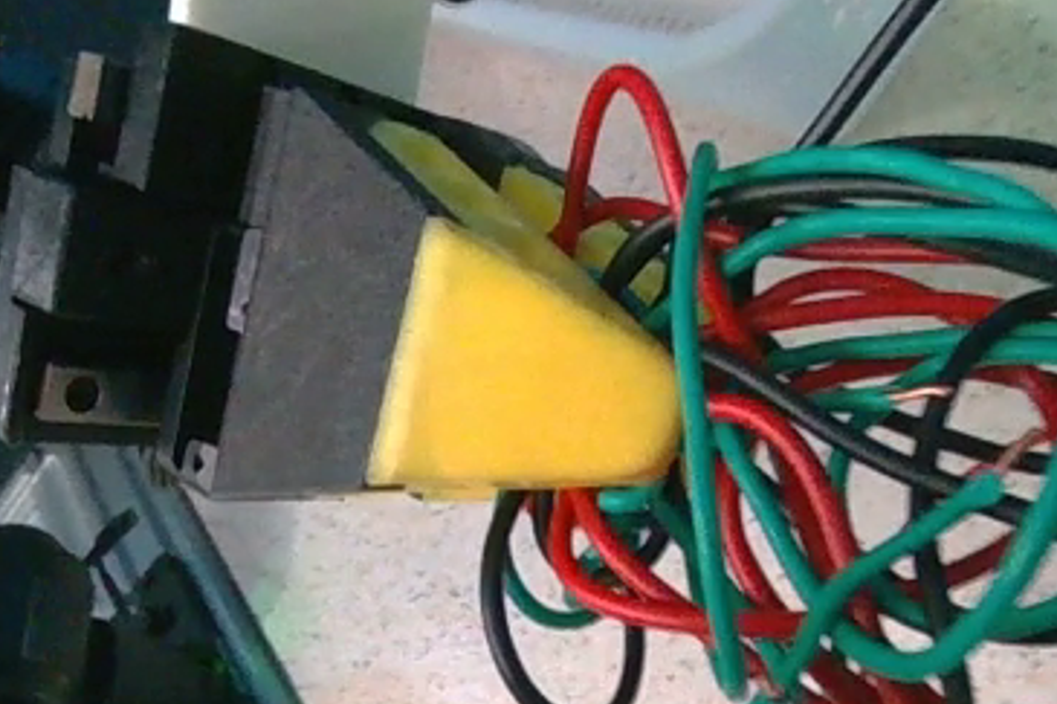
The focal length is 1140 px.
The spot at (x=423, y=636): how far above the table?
Measured up from the table, the spot at (x=423, y=636) is at 0 mm.
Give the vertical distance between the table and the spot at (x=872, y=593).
Relative to the table, the height of the spot at (x=872, y=593) is 210 mm.
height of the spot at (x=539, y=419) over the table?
The spot at (x=539, y=419) is 231 mm above the table.
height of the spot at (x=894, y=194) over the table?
Relative to the table, the height of the spot at (x=894, y=194) is 226 mm.
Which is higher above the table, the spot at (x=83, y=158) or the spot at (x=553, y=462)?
The one that's higher is the spot at (x=83, y=158).
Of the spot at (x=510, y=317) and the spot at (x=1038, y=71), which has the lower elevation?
The one that's lower is the spot at (x=1038, y=71).
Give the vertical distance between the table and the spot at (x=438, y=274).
Relative to the table, the height of the spot at (x=438, y=274) is 247 mm.
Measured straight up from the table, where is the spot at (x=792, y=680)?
The spot at (x=792, y=680) is 211 mm above the table.
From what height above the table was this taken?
The lens's height over the table is 329 mm.
